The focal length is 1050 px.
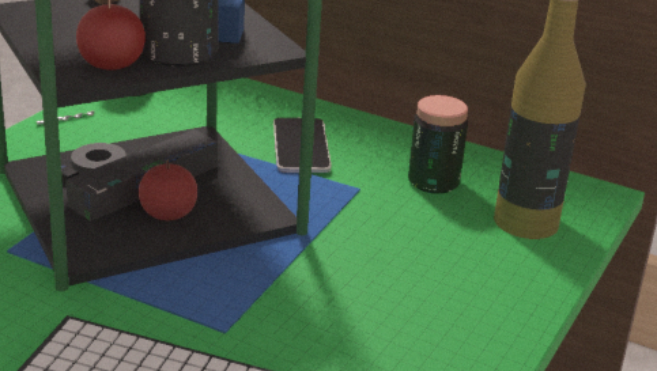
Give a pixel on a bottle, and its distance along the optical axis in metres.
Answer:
[543, 124], 1.170 metres

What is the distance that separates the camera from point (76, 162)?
1263mm

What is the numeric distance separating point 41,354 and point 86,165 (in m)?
0.335

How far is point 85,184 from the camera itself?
1185mm

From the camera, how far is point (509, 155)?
1.216 meters

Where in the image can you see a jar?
[438, 144]

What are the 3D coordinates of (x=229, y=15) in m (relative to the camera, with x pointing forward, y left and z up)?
(1.112, 0.106, 0.182)

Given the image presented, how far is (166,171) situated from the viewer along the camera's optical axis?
1.172 m

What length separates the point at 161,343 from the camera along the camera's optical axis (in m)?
1.010

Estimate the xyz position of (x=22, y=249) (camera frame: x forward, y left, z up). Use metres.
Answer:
(1.150, 0.339, -0.071)

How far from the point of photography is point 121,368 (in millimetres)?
969

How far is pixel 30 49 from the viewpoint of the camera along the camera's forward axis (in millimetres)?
1082

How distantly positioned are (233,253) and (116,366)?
23.4 centimetres

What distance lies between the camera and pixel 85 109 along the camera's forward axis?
146.7 cm

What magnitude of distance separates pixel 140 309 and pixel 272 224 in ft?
0.654
